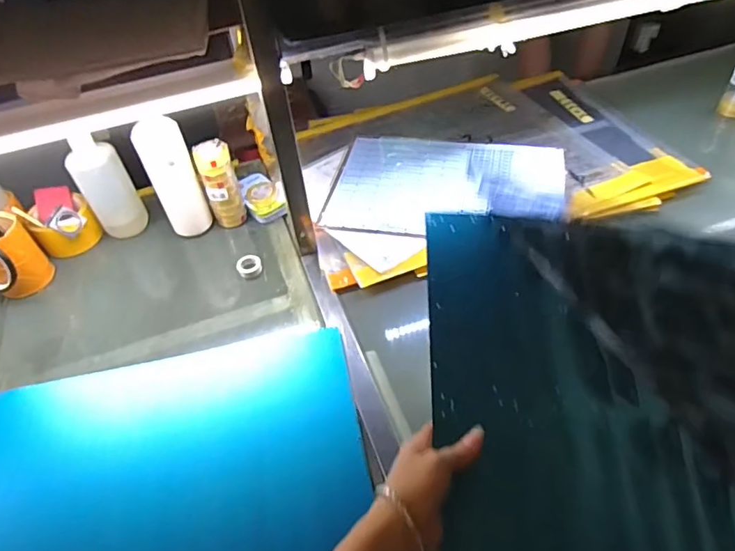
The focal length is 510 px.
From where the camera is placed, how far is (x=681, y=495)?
1.419 feet

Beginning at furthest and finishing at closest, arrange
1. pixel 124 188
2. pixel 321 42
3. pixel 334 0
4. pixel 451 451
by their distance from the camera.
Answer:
1. pixel 334 0
2. pixel 124 188
3. pixel 321 42
4. pixel 451 451

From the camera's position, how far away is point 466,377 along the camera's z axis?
48.5 centimetres

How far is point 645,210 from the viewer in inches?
31.34

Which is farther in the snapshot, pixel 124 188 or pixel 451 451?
pixel 124 188

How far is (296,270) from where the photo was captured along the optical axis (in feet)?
2.494

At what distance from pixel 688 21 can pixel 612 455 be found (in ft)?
6.887

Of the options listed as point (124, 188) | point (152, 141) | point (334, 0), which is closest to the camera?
point (152, 141)

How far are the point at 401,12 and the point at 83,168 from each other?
1.669 metres

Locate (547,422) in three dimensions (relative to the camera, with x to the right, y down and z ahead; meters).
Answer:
(0.164, 0.135, 0.458)

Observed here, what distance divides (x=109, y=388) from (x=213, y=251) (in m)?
0.296

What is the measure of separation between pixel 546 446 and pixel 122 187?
0.706m

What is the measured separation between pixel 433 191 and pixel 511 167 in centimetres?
14.4

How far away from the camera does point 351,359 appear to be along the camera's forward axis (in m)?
0.640

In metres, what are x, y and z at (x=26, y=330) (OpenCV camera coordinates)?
(-0.487, 0.079, 0.715)

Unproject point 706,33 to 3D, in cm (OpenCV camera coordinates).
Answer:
(122.6, -86.8, 193.6)

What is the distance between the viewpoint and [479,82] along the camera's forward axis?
1.080m

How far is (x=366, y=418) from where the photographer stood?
0.579m

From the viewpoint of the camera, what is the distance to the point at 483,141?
3.130 feet

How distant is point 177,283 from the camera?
833 millimetres

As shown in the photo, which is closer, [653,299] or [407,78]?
[653,299]

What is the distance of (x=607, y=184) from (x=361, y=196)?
0.390 metres

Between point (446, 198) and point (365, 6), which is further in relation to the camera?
point (365, 6)
